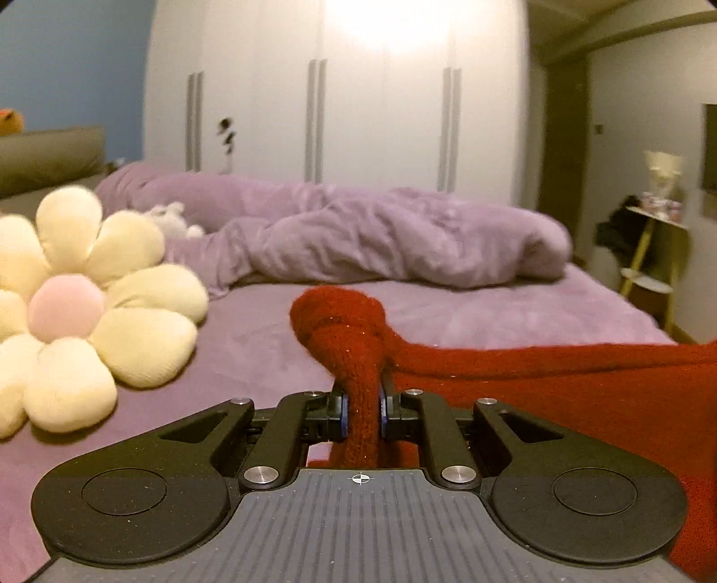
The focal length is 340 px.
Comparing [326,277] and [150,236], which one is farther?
[326,277]

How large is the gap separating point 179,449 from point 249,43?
7.479 ft

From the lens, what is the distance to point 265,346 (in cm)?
52.6

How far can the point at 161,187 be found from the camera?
0.869 metres

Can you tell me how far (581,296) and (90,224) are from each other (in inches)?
44.63

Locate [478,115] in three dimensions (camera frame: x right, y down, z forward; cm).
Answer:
(72.1, -110.3, 172.9)

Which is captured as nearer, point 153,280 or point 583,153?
point 153,280

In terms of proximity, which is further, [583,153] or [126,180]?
[583,153]

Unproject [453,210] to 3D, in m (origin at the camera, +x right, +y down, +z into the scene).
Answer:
(0.260, -0.241, 0.886)

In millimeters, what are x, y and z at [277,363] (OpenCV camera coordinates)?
(-124, 100, 486)

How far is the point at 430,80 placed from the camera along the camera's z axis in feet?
5.434

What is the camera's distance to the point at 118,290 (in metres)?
0.492

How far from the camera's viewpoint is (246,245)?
73.3 cm

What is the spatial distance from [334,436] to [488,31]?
2.327 metres

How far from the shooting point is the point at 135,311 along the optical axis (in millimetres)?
460

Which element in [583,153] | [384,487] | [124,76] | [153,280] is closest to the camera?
[384,487]

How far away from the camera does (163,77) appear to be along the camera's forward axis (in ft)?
5.279

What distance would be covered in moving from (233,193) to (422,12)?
1696 millimetres

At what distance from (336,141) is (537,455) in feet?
6.657

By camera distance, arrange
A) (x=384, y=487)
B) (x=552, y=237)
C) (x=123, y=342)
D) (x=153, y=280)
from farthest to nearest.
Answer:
(x=552, y=237), (x=153, y=280), (x=123, y=342), (x=384, y=487)

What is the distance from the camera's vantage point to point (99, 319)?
44.2 centimetres

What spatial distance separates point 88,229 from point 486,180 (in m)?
2.023

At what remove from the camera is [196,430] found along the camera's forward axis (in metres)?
0.080
